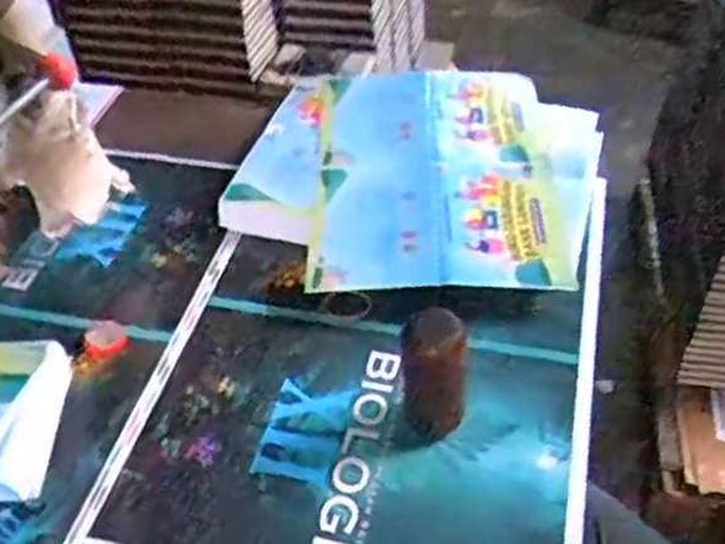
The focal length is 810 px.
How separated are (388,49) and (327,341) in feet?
5.12

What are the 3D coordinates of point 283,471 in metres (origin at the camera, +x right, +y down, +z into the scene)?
(-0.055, 0.138, 0.564)

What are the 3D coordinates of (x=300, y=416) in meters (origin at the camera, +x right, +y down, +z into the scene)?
(-0.046, 0.106, 0.596)

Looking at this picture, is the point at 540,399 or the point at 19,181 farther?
the point at 19,181

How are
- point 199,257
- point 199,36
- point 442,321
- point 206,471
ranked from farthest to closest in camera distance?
point 199,36, point 199,257, point 442,321, point 206,471

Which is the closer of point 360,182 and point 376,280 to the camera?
point 376,280

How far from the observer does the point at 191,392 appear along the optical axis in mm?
612

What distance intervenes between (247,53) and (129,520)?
55.18 inches

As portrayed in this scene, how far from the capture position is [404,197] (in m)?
0.71

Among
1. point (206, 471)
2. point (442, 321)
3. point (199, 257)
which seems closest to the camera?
point (206, 471)

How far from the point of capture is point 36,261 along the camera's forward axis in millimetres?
740

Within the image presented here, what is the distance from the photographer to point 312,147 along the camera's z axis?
30.14 inches

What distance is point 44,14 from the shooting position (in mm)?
823

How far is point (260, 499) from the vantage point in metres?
0.55

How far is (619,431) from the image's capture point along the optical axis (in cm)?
129.8

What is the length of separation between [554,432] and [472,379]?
0.07m

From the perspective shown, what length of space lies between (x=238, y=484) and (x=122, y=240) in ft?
0.93

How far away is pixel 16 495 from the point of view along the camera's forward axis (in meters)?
0.53

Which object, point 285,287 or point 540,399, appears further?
point 285,287

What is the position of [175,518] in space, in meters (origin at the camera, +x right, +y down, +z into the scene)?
(-0.125, 0.164, 0.541)

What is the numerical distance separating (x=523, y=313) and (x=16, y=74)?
0.43 metres

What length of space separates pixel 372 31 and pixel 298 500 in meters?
1.55

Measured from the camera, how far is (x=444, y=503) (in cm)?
54.7
